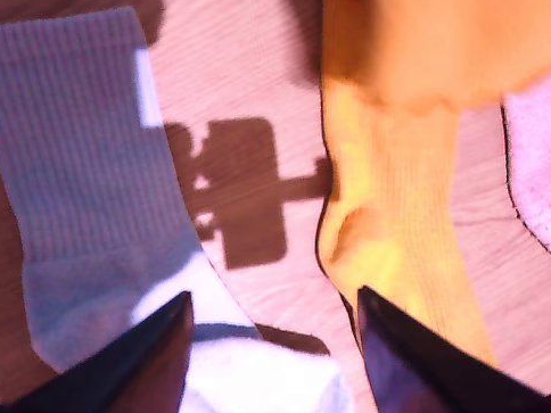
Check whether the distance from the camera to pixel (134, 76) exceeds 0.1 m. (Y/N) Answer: Y
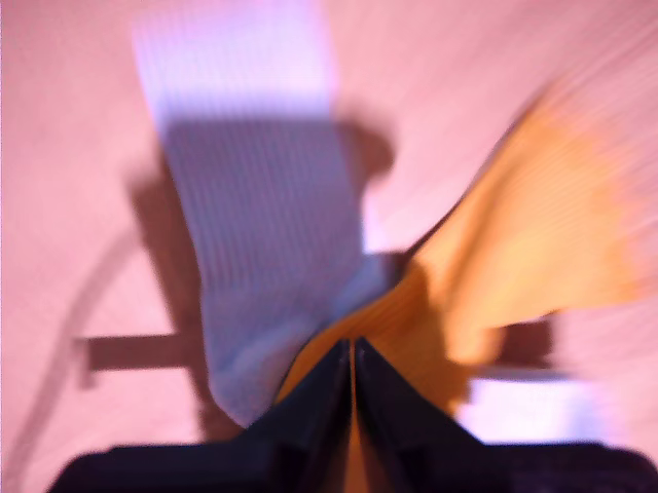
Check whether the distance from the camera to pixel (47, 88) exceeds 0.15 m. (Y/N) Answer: Y
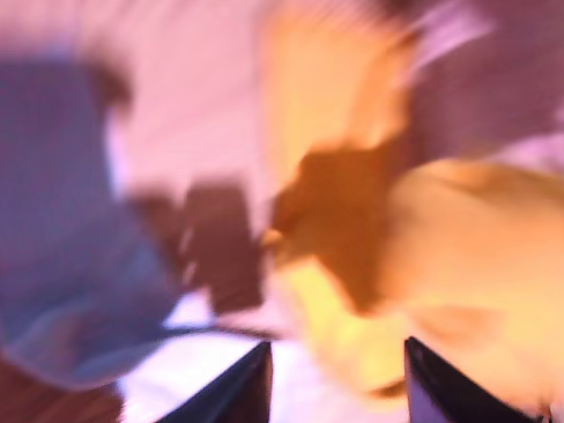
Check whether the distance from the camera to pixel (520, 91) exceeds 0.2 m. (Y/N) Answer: Y
